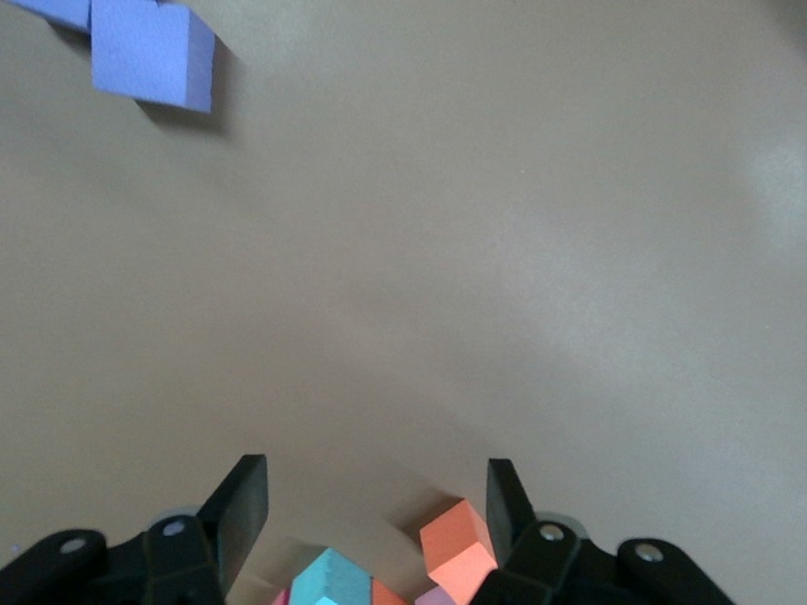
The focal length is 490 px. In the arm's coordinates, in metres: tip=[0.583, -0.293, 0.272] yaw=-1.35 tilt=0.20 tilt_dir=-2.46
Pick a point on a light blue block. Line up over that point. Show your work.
Light blue block: at (153, 47)
Spot straight below the gripper: (366, 296)
Offset right in the image ~ -0.130 m
Offset up in the image ~ 0.187 m
Image right, in the arm's axes = (cos(yaw), sin(yaw)) = (cos(-1.35), sin(-1.35)) = (0.219, -0.976)
Image up, in the arm's axes = (-sin(yaw), cos(yaw)) = (0.976, 0.219)
Move = offset right * image right + offset up * image up = -0.130 * (0.219, -0.976) + 0.187 * (0.976, 0.219) = (0.154, 0.168) m
New position = tip + move = (0.583, -0.293) + (0.154, 0.168) = (0.737, -0.125) m
Distance to move = sqrt(0.154**2 + 0.168**2) = 0.228 m
Already lined up (within 0.02 m)? 0.228 >= 0.02, so no
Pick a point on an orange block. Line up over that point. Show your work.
Orange block: at (458, 548)
Spot straight below the gripper: (366, 296)
Offset right in the image ~ 0.074 m
Offset up in the image ~ -0.234 m
Image right, in the arm's axes = (cos(yaw), sin(yaw)) = (cos(-1.35), sin(-1.35)) = (0.219, -0.976)
Image up, in the arm's axes = (-sin(yaw), cos(yaw)) = (0.976, 0.219)
Move = offset right * image right + offset up * image up = 0.074 * (0.219, -0.976) + (-0.234) * (0.976, 0.219) = (-0.212, -0.123) m
New position = tip + move = (0.583, -0.293) + (-0.212, -0.123) = (0.371, -0.416) m
Distance to move = sqrt((-0.212)**2 + (-0.123)**2) = 0.245 m
Already lined up (within 0.02 m)? 0.245 >= 0.02, so no
